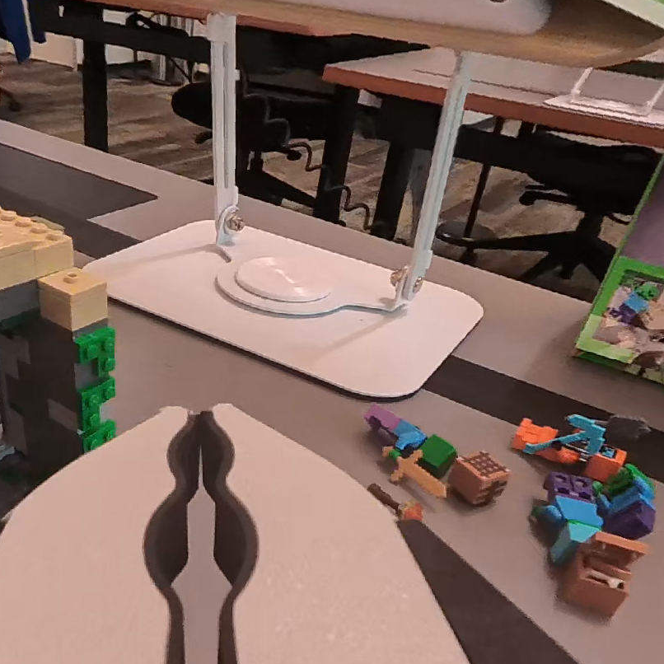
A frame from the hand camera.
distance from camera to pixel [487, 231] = 303 cm
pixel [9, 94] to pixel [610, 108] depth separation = 269 cm
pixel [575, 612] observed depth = 24 cm
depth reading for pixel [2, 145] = 66 cm
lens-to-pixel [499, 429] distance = 34 cm
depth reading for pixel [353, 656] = 7 cm
